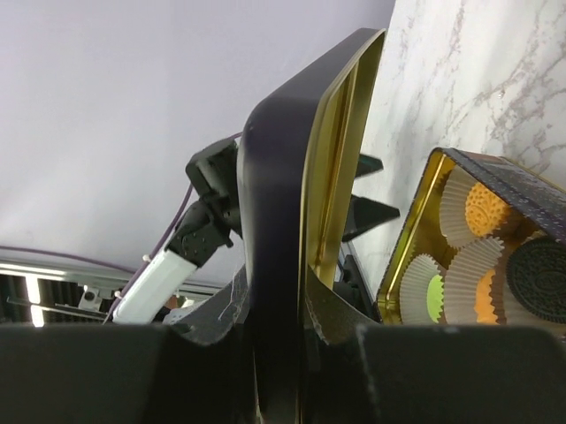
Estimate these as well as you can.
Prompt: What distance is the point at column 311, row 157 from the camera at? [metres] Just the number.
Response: 0.066

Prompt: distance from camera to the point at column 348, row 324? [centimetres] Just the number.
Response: 7.6

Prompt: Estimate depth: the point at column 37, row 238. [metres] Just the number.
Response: 0.858

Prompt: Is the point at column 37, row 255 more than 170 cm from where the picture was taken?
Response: No

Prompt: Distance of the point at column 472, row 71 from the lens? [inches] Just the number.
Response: 13.0

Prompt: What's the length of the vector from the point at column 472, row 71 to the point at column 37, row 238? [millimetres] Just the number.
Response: 978

